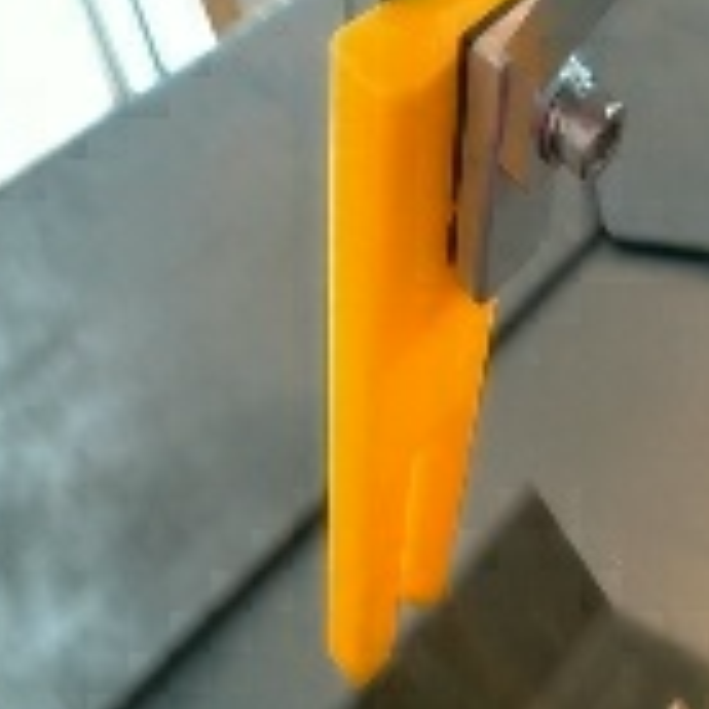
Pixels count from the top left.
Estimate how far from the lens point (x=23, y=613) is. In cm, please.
Approximately 33.9 centimeters.
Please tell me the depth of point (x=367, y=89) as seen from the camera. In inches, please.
The camera is 4.9 inches from point (x=367, y=89).
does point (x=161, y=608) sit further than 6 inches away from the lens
Yep.
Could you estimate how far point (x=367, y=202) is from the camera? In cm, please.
About 13.5 centimeters from the camera.
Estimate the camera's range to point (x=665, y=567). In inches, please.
It's 10.8 inches away.
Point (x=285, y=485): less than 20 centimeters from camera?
Nope.
